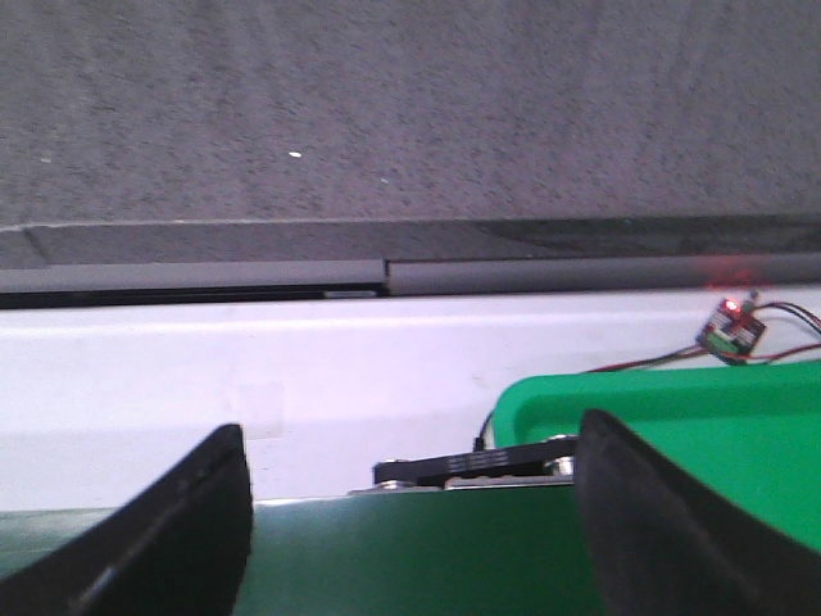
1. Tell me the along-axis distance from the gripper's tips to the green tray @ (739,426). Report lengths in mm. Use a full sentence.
Looking down the gripper's axis, the fingertips are behind the green tray @ (739,426) by 262 millimetres.
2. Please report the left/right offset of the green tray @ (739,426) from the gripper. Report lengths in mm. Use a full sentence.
In the left-right direction, the green tray @ (739,426) is displaced from the claw by 212 millimetres right.
